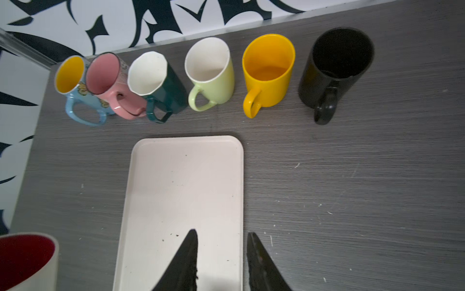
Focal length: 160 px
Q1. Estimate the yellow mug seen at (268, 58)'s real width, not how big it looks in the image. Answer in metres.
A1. 0.071 metres

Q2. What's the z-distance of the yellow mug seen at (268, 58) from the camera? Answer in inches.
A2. 11.8 inches

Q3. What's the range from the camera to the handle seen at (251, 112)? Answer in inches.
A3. 11.4 inches

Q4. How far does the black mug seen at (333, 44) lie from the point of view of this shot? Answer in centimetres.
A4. 26.3 centimetres

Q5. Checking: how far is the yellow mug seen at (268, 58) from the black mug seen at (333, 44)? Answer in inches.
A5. 4.0 inches

